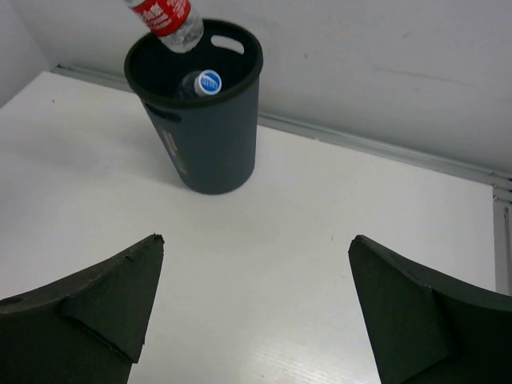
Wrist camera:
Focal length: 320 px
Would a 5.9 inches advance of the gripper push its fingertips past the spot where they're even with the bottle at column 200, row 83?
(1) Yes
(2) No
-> 2
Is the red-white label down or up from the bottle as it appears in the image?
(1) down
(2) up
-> 2
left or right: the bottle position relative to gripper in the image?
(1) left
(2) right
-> 1
